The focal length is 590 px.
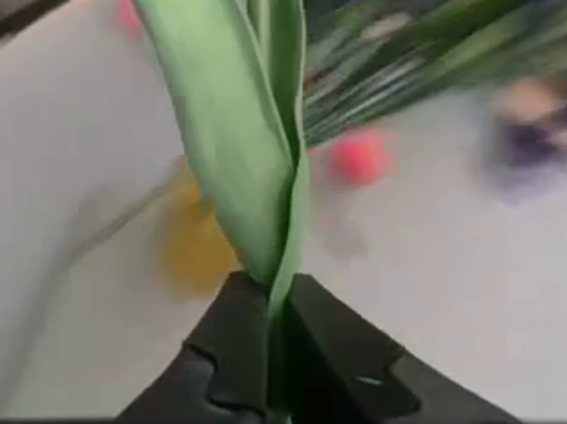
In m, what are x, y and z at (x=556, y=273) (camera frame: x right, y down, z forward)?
(0.244, 0.055, 0.563)

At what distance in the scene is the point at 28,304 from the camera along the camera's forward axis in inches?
12.15

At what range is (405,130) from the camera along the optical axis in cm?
60.6

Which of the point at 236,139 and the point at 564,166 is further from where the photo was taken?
the point at 564,166

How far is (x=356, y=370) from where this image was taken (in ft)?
0.230

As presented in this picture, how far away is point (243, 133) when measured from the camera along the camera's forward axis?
0.099 m

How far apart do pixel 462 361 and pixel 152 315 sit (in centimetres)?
22.9

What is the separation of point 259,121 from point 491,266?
468 millimetres

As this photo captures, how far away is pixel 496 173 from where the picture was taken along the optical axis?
630 mm

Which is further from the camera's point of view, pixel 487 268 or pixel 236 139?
pixel 487 268

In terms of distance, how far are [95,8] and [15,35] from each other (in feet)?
0.310

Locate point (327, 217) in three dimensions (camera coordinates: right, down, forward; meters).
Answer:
(0.033, 0.004, 0.471)

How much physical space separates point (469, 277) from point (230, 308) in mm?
445

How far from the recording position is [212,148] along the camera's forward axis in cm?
9.8

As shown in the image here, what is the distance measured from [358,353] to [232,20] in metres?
0.058

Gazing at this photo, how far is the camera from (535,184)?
25.64 inches

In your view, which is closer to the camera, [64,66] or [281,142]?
[281,142]

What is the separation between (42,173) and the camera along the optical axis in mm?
371

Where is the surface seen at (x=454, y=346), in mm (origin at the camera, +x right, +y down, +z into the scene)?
(121, 97, 443)

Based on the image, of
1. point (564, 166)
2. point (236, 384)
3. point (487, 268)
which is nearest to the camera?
point (236, 384)

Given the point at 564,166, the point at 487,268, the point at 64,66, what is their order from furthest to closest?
the point at 564,166, the point at 487,268, the point at 64,66

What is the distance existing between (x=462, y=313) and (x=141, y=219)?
25.6cm

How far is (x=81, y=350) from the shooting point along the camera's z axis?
0.307m
